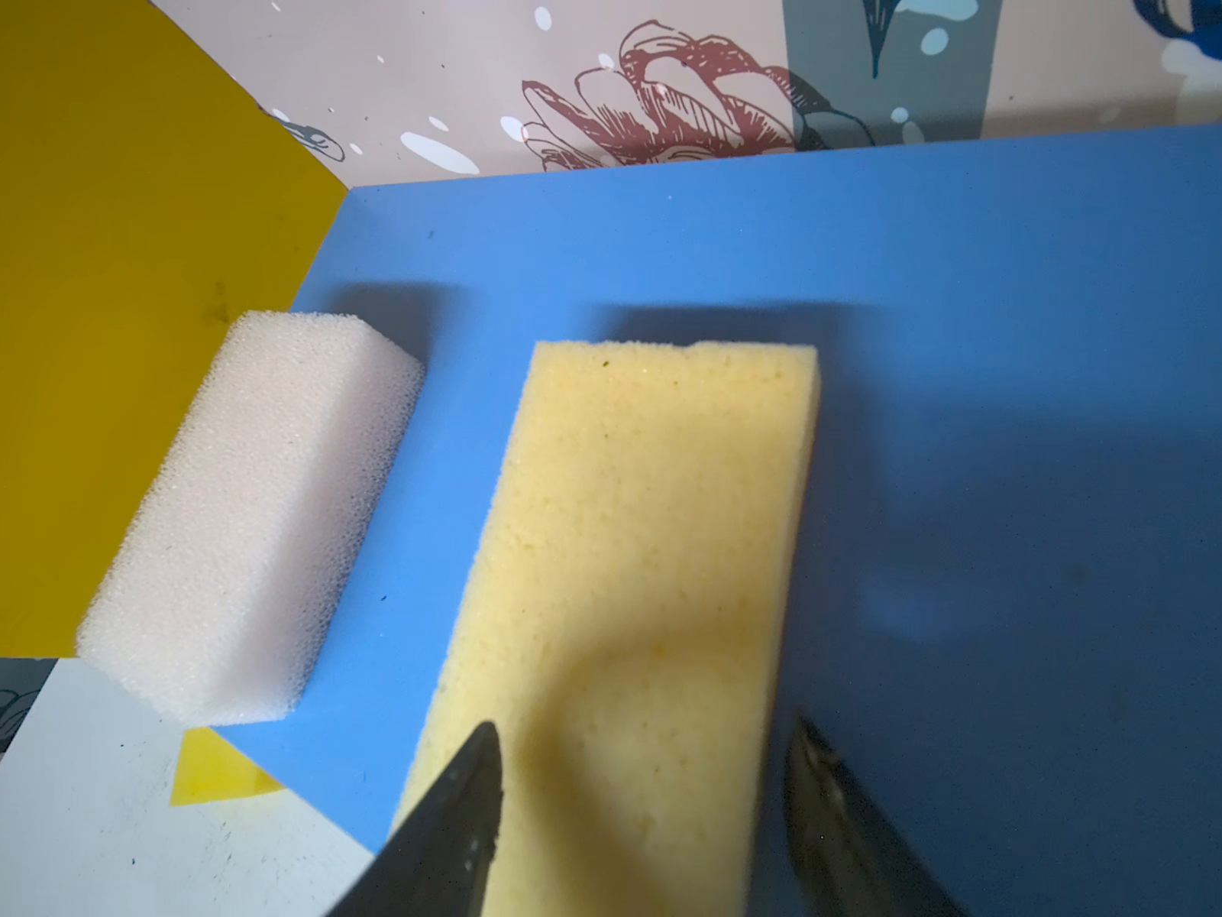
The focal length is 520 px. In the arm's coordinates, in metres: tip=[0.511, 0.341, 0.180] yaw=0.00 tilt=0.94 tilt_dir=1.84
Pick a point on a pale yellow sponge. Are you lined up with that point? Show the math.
Pale yellow sponge: pixel (650, 516)
Going straight down, the gripper lands at: (637, 745)
Gap right in the picture ≈ 0.005 m
Gap up in the picture ≈ 0.039 m
Picture right, in the arm's axes = (cos(yaw), sin(yaw)) = (cos(0.00), sin(0.00)) = (1.000, 0.000)
Picture up, in the arm's axes = (-sin(yaw), cos(yaw)) = (0.000, 1.000)
Move = gap right × picture right + gap up × picture up = 0.005 × (1.000, 0.000) + 0.039 × (0.000, 1.000) = (0.005, 0.039) m
New position = tip + move = (0.511, 0.341) + (0.005, 0.039) = (0.516, 0.380) m
Distance to move = √(0.005² + 0.039²) = 0.039 m
Lined up (within 0.02 m)? 0.039 ≥ 0.02, so no
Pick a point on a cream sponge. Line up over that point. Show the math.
Cream sponge: pixel (253, 516)
Going straight down, the gripper lands at: (637, 745)
Gap right in the picture ≈ -0.114 m
Gap up in the picture ≈ 0.052 m
Picture right, in the arm's axes = (cos(yaw), sin(yaw)) = (cos(0.00), sin(0.00)) = (1.000, 0.000)
Picture up, in the arm's axes = (-sin(yaw), cos(yaw)) = (0.000, 1.000)
Move = gap right × picture right + gap up × picture up = -0.114 × (1.000, 0.000) + 0.052 × (0.000, 1.000) = (-0.114, 0.052) m
New position = tip + move = (0.511, 0.341) + (-0.114, 0.052) = (0.397, 0.393) m
Distance to move = √((-0.114)² + 0.052²) = 0.125 m
Already lined up (within 0.02 m)? 0.125 ≥ 0.02, so no
